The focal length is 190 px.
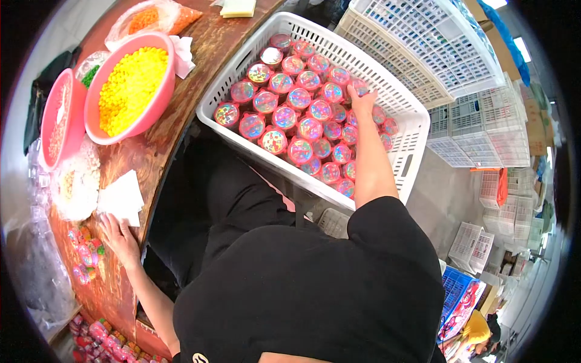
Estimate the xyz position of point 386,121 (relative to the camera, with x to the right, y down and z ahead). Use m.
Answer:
(0.387, -0.241, 0.602)

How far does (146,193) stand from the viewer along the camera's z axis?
12.81 inches

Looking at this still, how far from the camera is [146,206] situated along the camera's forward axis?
1.071 ft

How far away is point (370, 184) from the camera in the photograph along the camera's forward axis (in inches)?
13.97

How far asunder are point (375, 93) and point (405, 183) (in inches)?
11.39

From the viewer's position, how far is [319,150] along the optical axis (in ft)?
1.908

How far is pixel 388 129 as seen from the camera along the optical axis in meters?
0.602

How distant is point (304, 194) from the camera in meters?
1.048

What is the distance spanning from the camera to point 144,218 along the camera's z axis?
1.073ft

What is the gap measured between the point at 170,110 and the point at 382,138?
0.673m

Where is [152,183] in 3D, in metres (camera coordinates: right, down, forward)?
(-0.283, -0.004, 0.327)

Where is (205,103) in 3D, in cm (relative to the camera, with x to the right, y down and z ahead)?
(-18.3, -18.8, 37.5)

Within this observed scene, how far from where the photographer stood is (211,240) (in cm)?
35.6

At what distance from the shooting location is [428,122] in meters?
0.456
